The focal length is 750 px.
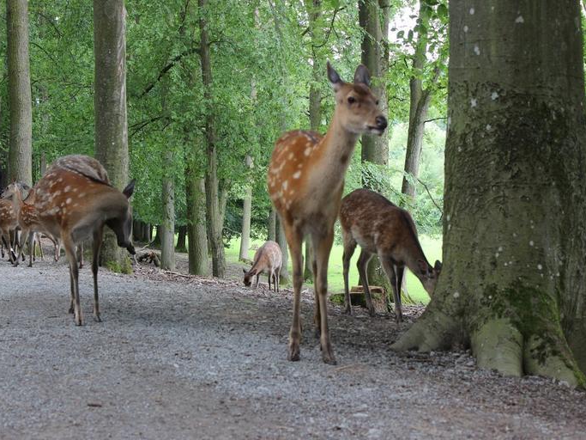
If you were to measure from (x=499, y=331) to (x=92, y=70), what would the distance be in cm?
1536

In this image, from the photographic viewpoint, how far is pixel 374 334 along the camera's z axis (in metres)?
7.51

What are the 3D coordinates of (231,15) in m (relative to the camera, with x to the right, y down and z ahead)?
(-1.35, -4.48, 16.36)

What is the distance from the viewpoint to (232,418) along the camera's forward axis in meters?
4.36

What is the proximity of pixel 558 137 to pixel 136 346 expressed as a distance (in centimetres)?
377

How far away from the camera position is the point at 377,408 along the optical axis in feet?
14.9

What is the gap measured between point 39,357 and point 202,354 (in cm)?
124

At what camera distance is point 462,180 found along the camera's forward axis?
20.0 feet

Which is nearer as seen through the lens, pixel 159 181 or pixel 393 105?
pixel 159 181

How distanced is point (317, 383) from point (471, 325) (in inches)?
61.7

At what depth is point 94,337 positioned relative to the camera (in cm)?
646

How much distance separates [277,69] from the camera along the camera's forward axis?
16547mm

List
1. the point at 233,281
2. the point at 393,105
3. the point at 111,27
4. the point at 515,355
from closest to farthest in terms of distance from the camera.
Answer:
1. the point at 515,355
2. the point at 111,27
3. the point at 233,281
4. the point at 393,105

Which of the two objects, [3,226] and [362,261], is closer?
[362,261]

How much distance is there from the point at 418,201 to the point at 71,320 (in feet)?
48.5

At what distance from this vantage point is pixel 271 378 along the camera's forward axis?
5.17m

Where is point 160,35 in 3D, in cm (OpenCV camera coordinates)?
(-301, -417, 1694)

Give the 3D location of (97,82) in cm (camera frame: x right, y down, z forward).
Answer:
(-324, -228, 1239)

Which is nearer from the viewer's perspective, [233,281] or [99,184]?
[99,184]

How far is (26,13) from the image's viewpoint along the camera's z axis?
17090mm

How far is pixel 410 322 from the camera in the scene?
920cm

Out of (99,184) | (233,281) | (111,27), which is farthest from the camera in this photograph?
(233,281)

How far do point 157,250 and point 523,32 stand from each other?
2697cm
